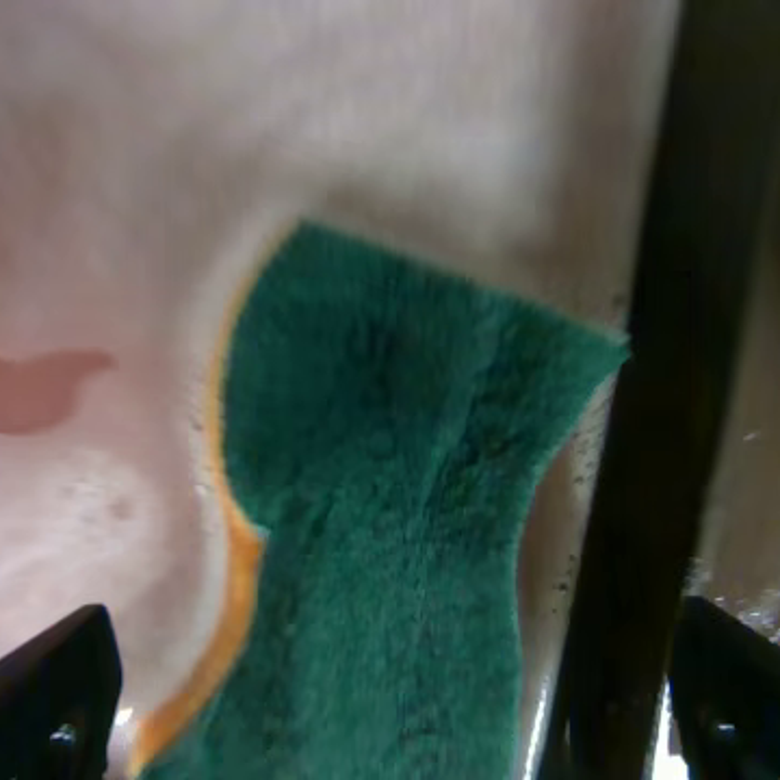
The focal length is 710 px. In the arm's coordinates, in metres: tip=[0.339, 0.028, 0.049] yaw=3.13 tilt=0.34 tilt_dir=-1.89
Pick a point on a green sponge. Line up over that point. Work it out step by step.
Green sponge: pixel (397, 499)
Going straight down, the gripper lands at: (375, 568)
Error right in the image ≈ 0.004 m
Error up in the image ≈ 0.012 m
Image right, in the arm's axes = (cos(yaw), sin(yaw)) = (cos(3.13), sin(3.13)) = (-1.000, 0.012)
Image up, in the arm's axes = (-sin(yaw), cos(yaw)) = (-0.012, -1.000)
Move = error right × image right + error up × image up = 0.004 × (-1.000, 0.012) + 0.012 × (-0.012, -1.000) = (-0.004, -0.012) m
New position = tip + move = (0.339, 0.028) + (-0.004, -0.012) = (0.335, 0.016) m
Length of the move = √((-0.004)² + (-0.012)²) = 0.013 m
Lined up before the move (within 0.02 m)? 0.013 < 0.02, so yes
